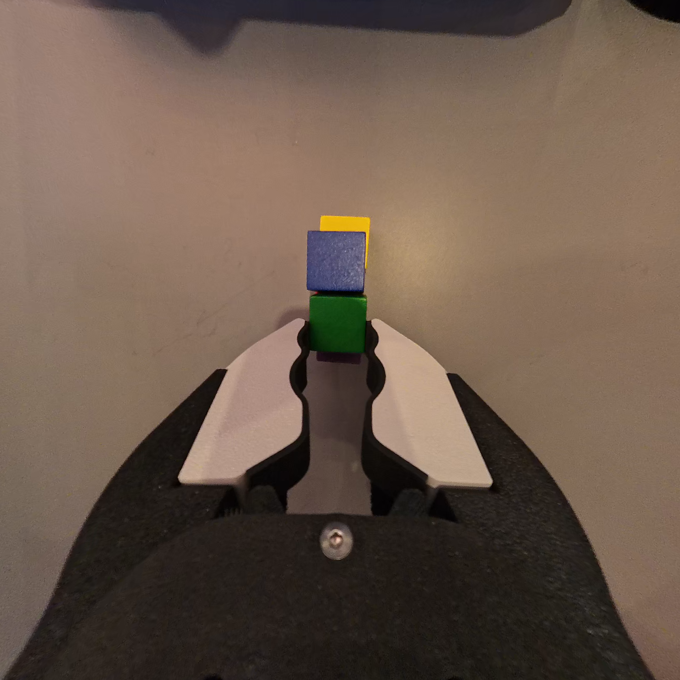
The distance from the camera to the yellow cube @ [346, 222] is 14.3 cm.
In this image, the depth of pixel [620, 463] is roughly 17.3 cm.
A string stretched from the grey table @ [147, 184] to the yellow cube @ [346, 222] would measure 12.9 cm.
The z-distance from the camera to the grey table @ [147, 184] is 17.4 cm.
From the viewpoint of this photo, pixel [211, 91] is 16.3 cm away.
Pixel [75, 217] appears at a camera distance of 18.0 cm.
